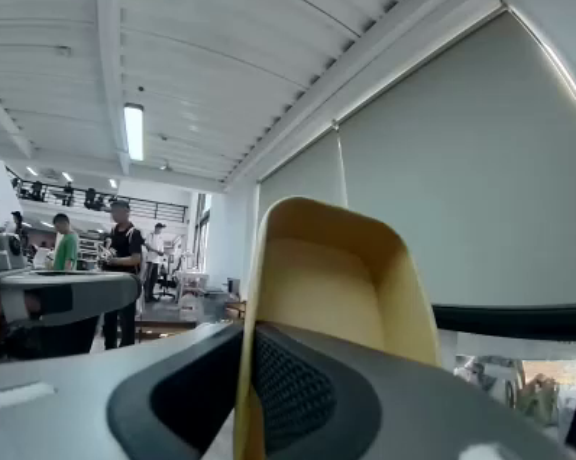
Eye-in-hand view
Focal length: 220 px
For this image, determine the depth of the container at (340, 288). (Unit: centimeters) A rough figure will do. 17 cm
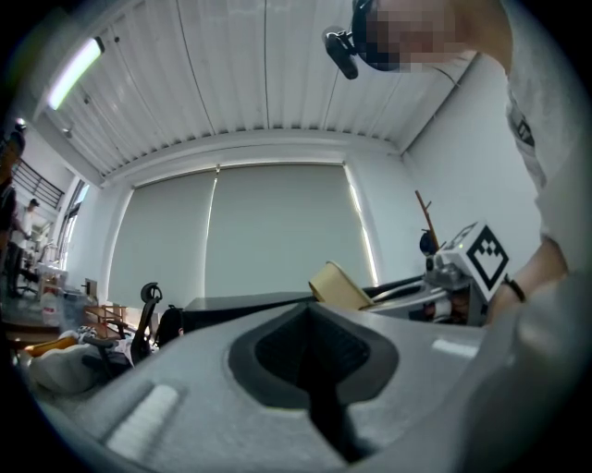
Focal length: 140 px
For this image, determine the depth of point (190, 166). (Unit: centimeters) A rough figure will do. 159 cm
